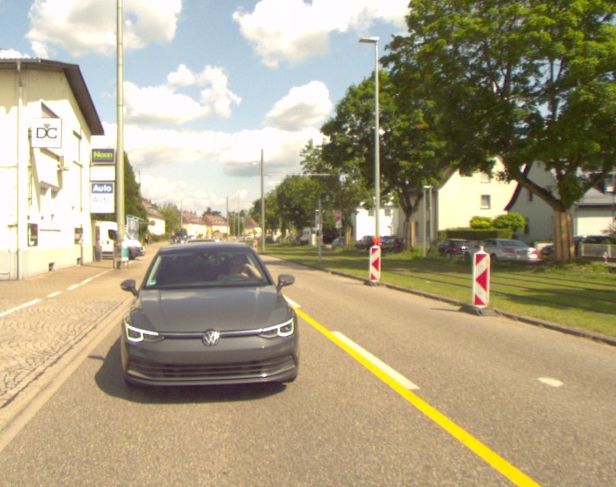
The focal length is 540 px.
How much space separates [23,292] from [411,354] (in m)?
11.5

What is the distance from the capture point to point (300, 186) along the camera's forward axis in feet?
242

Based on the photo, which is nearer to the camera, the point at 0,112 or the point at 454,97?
the point at 0,112

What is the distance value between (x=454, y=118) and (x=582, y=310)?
1395 centimetres

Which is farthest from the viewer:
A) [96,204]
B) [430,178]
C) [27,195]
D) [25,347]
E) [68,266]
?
[430,178]

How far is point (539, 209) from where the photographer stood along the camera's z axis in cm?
5127

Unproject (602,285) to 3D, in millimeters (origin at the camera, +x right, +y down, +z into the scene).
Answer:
(8901, 1330, 19341)

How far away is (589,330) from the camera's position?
10.0m

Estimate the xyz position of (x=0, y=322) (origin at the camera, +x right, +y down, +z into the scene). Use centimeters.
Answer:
(-582, 149, 913)

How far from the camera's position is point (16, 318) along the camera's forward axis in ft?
31.0

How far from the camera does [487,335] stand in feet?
31.3

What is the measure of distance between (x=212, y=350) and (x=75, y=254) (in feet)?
67.4

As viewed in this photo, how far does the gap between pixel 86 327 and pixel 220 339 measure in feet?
18.6

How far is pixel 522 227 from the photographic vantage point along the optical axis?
1903 inches

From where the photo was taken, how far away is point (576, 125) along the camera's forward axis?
22026 millimetres

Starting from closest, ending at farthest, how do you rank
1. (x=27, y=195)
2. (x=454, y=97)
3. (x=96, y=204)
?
(x=27, y=195) < (x=454, y=97) < (x=96, y=204)

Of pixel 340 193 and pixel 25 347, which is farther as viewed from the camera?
pixel 340 193

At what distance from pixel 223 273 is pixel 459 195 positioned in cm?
6023

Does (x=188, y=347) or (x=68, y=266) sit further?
(x=68, y=266)

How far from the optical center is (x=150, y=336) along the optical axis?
463cm

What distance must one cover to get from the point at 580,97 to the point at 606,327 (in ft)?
44.5

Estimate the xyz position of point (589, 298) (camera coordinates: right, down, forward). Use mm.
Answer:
(6907, 1398, 15635)

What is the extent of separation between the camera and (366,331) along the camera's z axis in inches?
363
